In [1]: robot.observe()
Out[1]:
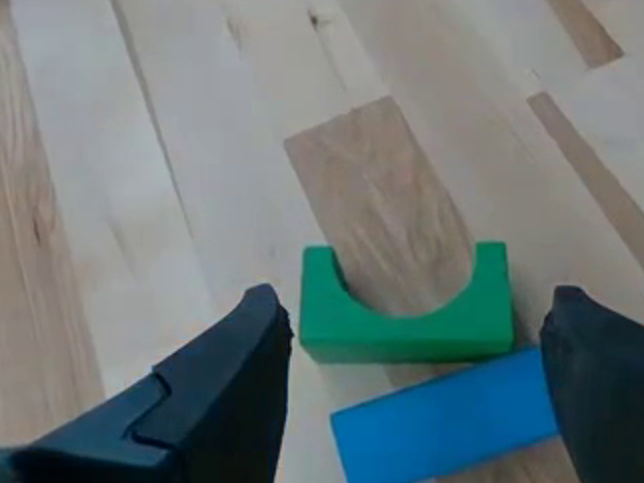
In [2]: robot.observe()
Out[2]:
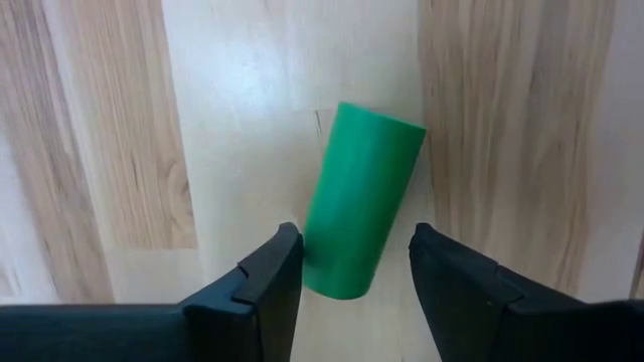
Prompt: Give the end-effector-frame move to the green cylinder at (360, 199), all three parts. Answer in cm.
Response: right: 0.1 centimeters, then up: 1.7 centimeters, then back: 0.5 centimeters

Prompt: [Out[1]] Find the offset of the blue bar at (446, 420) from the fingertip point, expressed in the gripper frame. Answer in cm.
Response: right: 1.6 centimeters, then down: 6.2 centimeters, then forward: 5.4 centimeters

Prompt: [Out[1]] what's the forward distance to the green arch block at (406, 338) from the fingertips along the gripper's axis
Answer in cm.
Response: 6.1 centimeters

